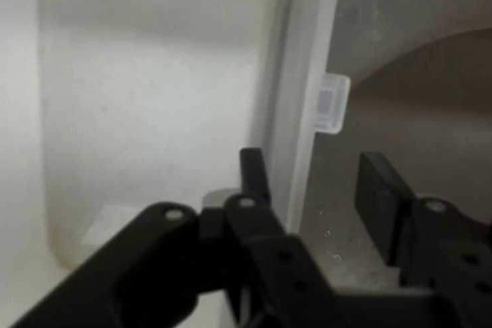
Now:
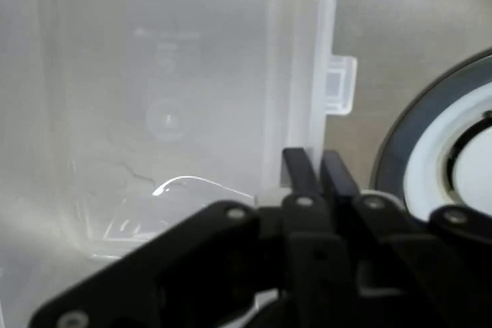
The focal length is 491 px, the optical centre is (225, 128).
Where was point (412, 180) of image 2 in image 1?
out of view
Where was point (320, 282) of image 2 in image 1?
on the gripper
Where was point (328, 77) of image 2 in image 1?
moved
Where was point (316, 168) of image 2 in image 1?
on the gripper
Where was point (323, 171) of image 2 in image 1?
on the gripper
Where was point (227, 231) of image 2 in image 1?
on the gripper
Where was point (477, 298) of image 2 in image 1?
on the gripper
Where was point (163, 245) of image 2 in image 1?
on the gripper
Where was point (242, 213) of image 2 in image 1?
on the gripper
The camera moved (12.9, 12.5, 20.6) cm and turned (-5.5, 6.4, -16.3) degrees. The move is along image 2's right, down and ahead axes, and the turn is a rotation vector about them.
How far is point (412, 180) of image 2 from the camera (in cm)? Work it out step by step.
Match in image 1: out of view, so can't triangulate
Depth ~ 33.7 cm
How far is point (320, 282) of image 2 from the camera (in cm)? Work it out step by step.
Match in image 1: it moves with the camera, so can't triangulate
Depth ~ 9.0 cm
